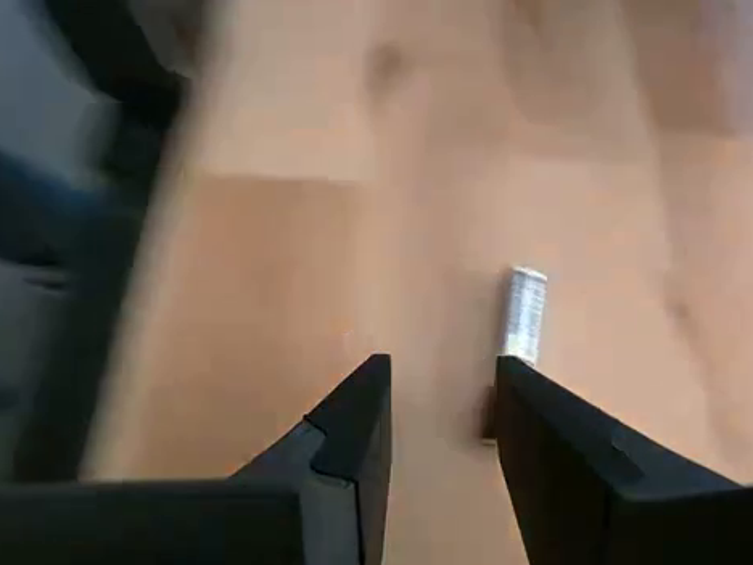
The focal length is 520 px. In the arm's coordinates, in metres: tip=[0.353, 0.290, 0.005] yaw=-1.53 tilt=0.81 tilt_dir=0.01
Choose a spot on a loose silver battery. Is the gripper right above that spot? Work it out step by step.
Loose silver battery: pixel (523, 314)
Where the gripper would land: (449, 394)
Gap right in the picture ≈ 0.019 m
Gap up in the picture ≈ 0.021 m
Picture right, in the arm's axes = (cos(yaw), sin(yaw)) = (cos(-1.53), sin(-1.53)) = (0.041, -0.999)
Picture up, in the arm's axes = (-sin(yaw), cos(yaw)) = (0.999, 0.041)
Move = gap right · picture right + gap up · picture up = 0.019 · (0.041, -0.999) + 0.021 · (0.999, 0.041) = (0.022, -0.018) m
New position = tip + move = (0.353, 0.290) + (0.022, -0.018) = (0.375, 0.272) m
Distance to move = √(0.022² + (-0.018)²) = 0.028 m
Lined up (within 0.02 m)? 0.028 ≥ 0.02, so no
